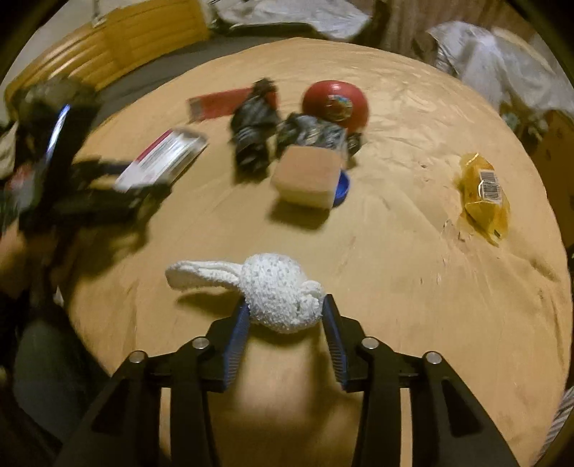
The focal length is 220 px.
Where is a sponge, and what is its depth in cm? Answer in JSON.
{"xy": [308, 176], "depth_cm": 15.4}
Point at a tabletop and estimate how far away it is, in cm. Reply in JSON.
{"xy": [412, 251], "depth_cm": 15.7}
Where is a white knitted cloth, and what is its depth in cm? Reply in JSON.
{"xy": [276, 290], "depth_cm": 11.4}
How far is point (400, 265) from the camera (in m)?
0.152
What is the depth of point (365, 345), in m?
0.076
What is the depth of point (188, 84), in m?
0.422
